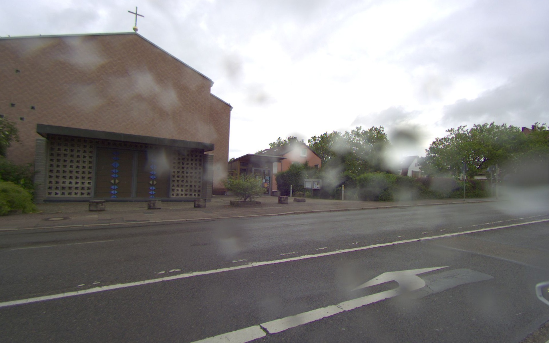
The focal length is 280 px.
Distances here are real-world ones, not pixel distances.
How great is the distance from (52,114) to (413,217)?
2235 cm

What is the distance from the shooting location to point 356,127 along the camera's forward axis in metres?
67.5

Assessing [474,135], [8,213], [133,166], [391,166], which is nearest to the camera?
[8,213]

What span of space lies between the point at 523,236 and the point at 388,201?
12268mm

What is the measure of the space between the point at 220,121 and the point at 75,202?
50.9 feet

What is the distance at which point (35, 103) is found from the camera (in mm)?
18269

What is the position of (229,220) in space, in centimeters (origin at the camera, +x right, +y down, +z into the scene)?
(-172, 163, 1023)

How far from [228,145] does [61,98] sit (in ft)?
44.8

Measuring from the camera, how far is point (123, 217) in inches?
418

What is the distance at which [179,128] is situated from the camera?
76.4ft

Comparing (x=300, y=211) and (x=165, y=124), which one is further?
(x=165, y=124)

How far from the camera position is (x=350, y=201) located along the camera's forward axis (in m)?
18.6

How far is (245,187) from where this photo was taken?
15.3 metres

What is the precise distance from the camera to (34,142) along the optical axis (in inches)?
574

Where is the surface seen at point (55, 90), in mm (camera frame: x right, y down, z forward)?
(-14819, -5338, 18889)

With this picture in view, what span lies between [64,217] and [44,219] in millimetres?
541

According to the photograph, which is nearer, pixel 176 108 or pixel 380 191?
pixel 380 191

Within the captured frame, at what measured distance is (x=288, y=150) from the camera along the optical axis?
51.8m

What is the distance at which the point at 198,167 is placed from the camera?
67.4 ft

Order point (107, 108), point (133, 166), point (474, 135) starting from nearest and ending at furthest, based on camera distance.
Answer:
point (133, 166) < point (107, 108) < point (474, 135)

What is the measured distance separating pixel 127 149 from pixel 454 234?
712 inches

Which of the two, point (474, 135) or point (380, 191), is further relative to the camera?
point (474, 135)

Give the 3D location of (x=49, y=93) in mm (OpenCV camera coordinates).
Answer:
(-15078, -5135, 18713)
